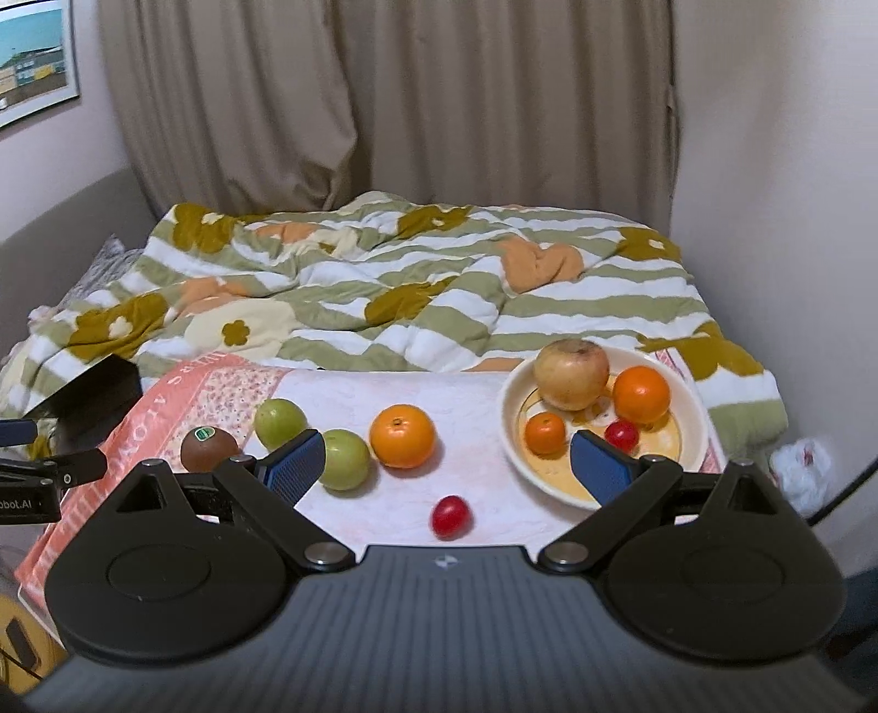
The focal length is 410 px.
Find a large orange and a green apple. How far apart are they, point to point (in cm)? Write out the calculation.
Large orange: pixel (404, 431), depth ≈ 33.4 cm
Green apple: pixel (349, 459), depth ≈ 31.9 cm
Offset across the image ≈ 4.9 cm
Depth offset = 33.4 - 31.9 = 1.5 cm
Total distance = sqrt(offset across the image^2 + depth offset^2) = sqrt(4.9^2 + 1.5^2) = 5.1 cm
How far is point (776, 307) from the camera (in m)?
0.688
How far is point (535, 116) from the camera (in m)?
1.225
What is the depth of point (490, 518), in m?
0.307
